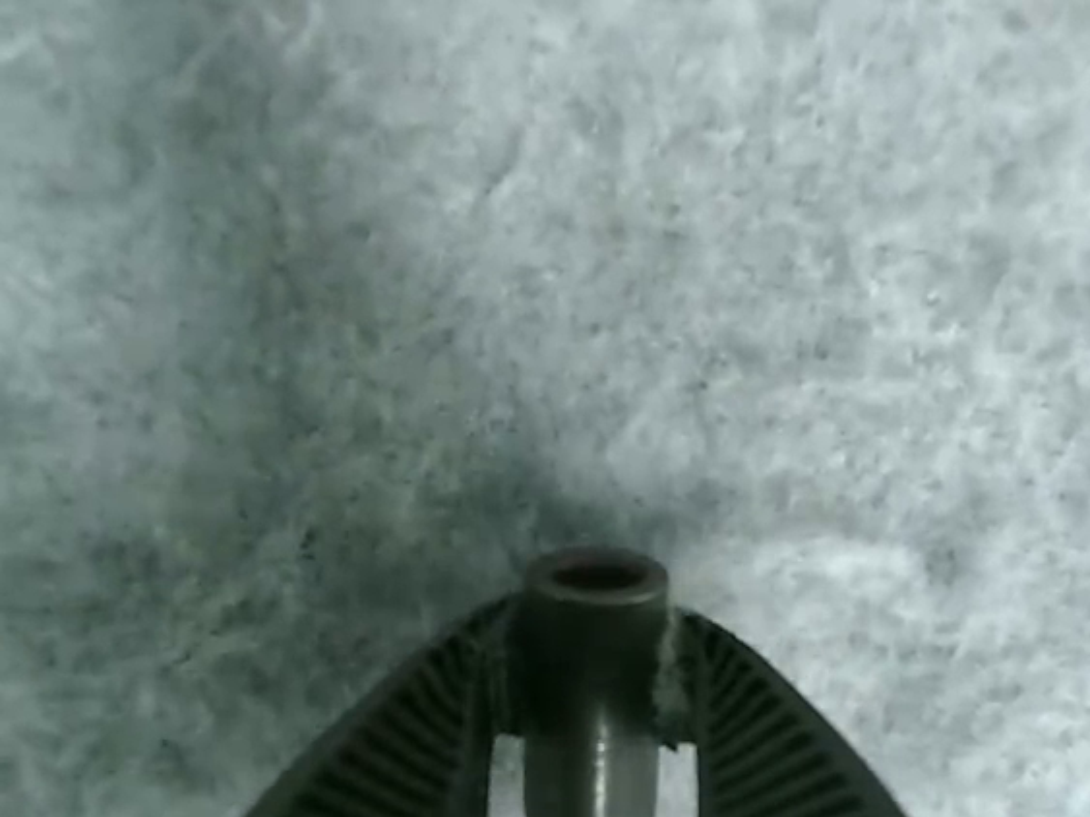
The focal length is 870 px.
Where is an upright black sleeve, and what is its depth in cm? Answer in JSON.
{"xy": [591, 715], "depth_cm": 10.3}
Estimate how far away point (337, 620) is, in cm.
12.9
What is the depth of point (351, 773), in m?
0.087
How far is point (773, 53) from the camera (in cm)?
13.2
